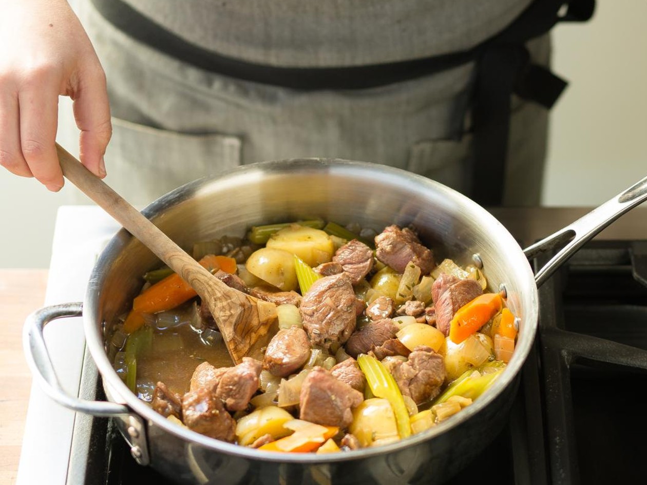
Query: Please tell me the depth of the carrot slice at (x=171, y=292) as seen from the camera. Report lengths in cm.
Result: 79.9cm
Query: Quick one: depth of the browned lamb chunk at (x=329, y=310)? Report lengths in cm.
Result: 76.9cm
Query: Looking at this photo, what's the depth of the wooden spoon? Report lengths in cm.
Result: 75.9cm
